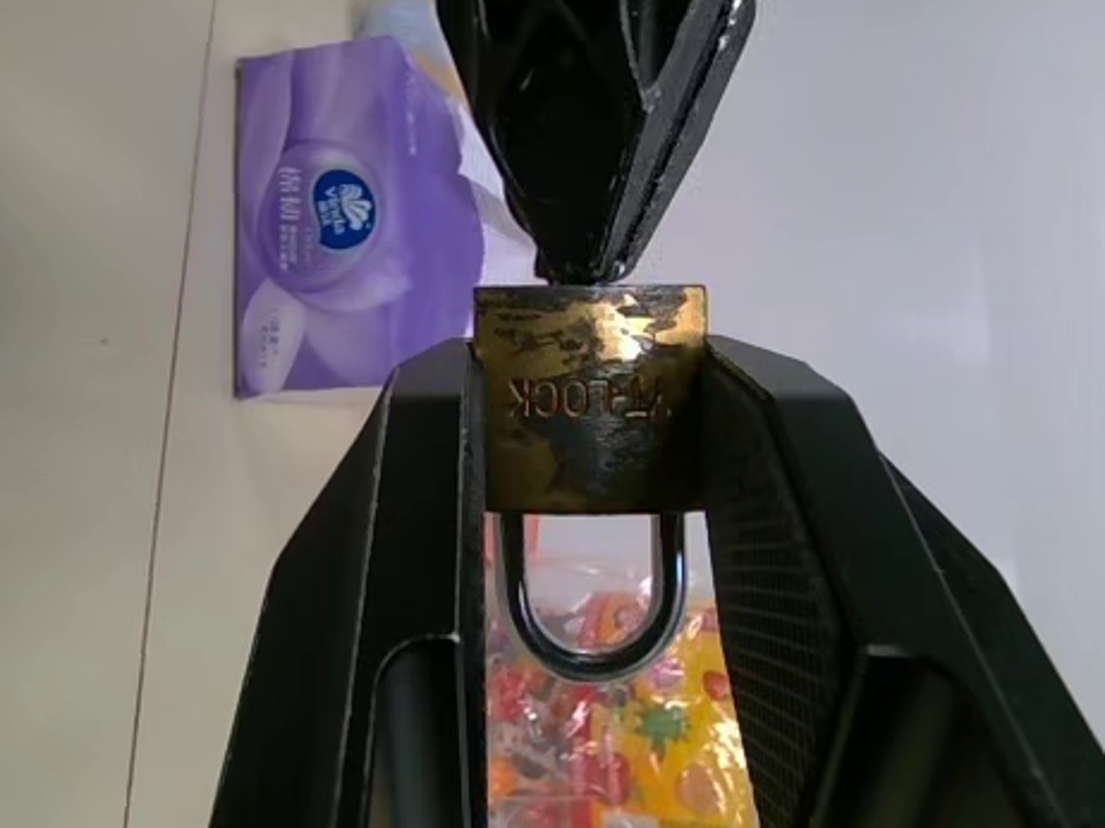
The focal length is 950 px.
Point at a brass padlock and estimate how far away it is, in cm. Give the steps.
Position in the image: (589, 367)
Endpoints: (591, 288), (591, 513)
Apparent span = 513 - 288 = 225 px
True span ~ 2.3 cm
Depth = focal length * true span / apparent span = 950 * 2.3 / 225 = 9.7 cm
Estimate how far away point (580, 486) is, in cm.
9.7
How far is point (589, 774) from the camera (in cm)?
39.0
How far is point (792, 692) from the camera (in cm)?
6.8
